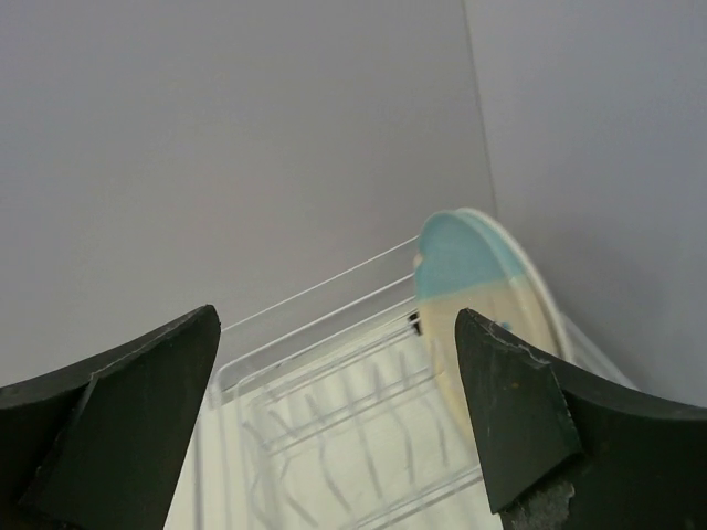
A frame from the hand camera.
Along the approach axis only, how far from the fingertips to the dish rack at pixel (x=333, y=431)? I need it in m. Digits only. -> 0.073
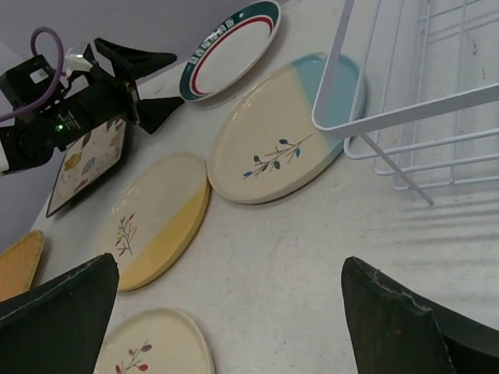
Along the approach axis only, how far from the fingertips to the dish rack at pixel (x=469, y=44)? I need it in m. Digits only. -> 0.279
